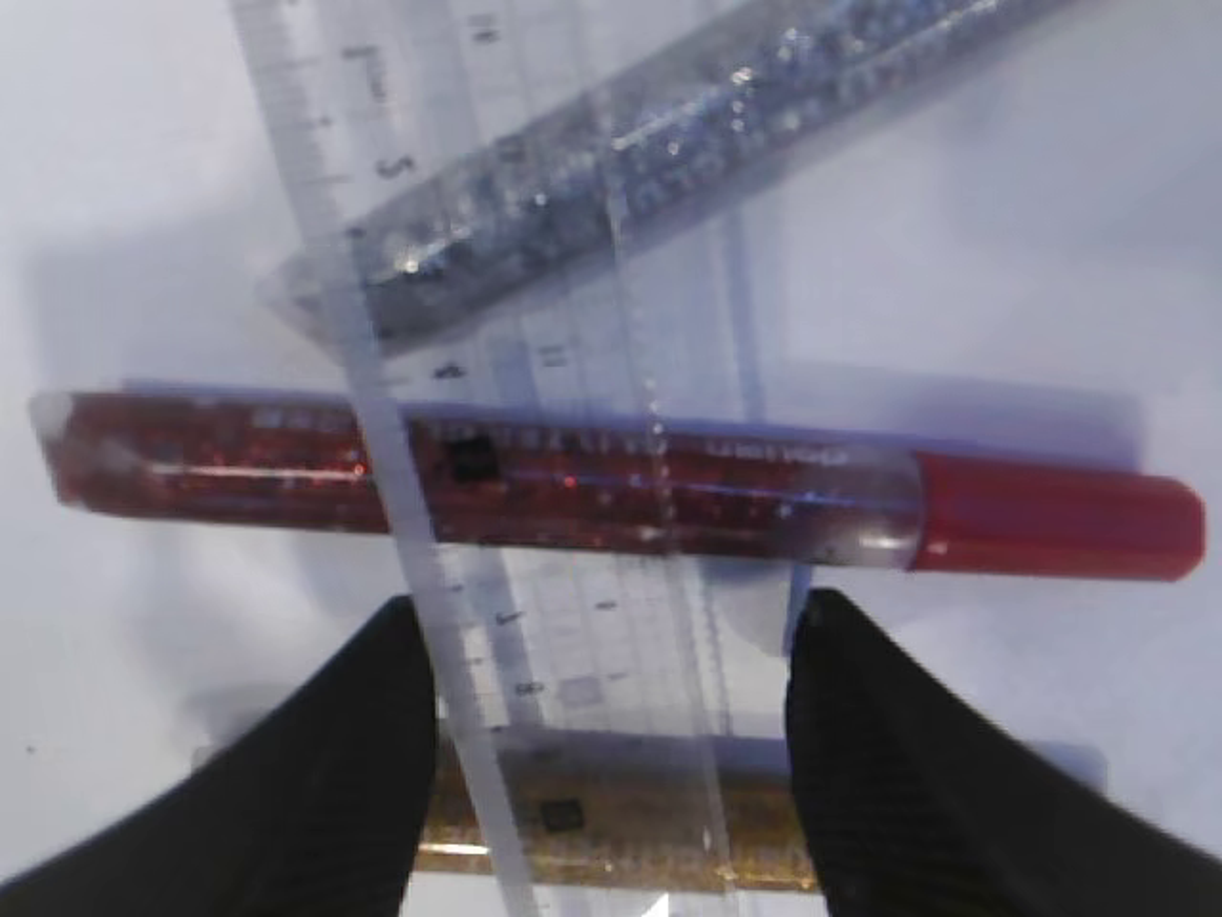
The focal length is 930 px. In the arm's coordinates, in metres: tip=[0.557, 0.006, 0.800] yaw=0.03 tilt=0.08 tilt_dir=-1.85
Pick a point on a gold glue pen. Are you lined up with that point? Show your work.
Gold glue pen: pixel (592, 830)
Spot straight below the gripper: (605, 617)
Offset right in the image ≈ -0.002 m
Offset up in the image ≈ -0.028 m
Image right, in the arm's axes = (cos(yaw), sin(yaw)) = (cos(0.03), sin(0.03)) = (1.000, 0.030)
Image up, in the arm's axes = (-sin(yaw), cos(yaw)) = (-0.030, 1.000)
Move = offset right * image right + offset up * image up = -0.002 * (1.000, 0.030) + (-0.028) * (-0.030, 1.000) = (-0.001, -0.028) m
Target = tip + move = (0.557, 0.006) + (-0.001, -0.028) = (0.556, -0.022) m
Length of the move = sqrt((-0.001)^2 + (-0.028)^2) = 0.028 m
Lined up (within 0.02 m)? 0.028 >= 0.02, so no
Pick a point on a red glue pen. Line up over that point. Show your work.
Red glue pen: pixel (1033, 518)
Spot straight below the gripper: (605, 617)
Offset right in the image ≈ 0.048 m
Offset up in the image ≈ 0.021 m
Image right, in the arm's axes = (cos(yaw), sin(yaw)) = (cos(0.03), sin(0.03)) = (1.000, 0.030)
Image up, in the arm's axes = (-sin(yaw), cos(yaw)) = (-0.030, 1.000)
Move = offset right * image right + offset up * image up = 0.048 * (1.000, 0.030) + 0.021 * (-0.030, 1.000) = (0.047, 0.022) m
Target = tip + move = (0.557, 0.006) + (0.047, 0.022) = (0.604, 0.028) m
Length of the move = sqrt(0.047^2 + 0.022^2) = 0.052 m
Lined up before the move (within 0.02 m)? 0.052 >= 0.02, so no
